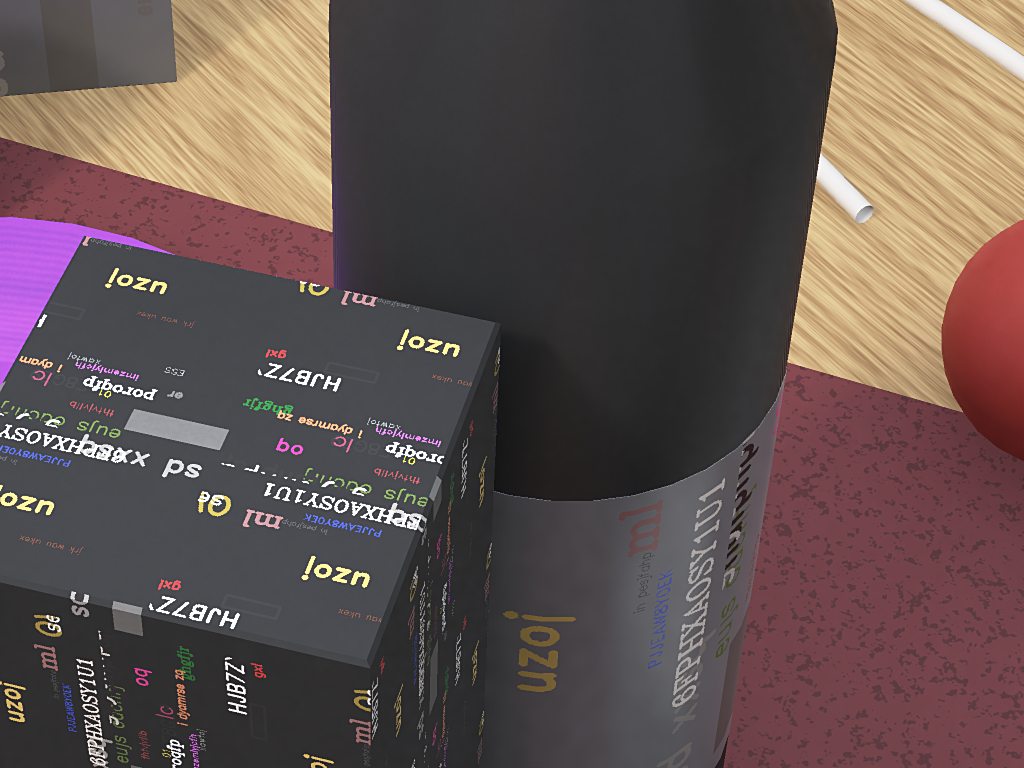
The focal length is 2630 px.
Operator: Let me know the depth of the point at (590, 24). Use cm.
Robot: 41.6 centimetres
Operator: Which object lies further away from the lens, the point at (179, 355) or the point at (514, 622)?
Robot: The point at (514, 622)
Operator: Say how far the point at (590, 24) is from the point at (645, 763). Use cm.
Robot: 19.0 centimetres
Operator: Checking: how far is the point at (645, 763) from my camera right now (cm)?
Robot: 54.8 centimetres
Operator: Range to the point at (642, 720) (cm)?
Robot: 53.5 centimetres
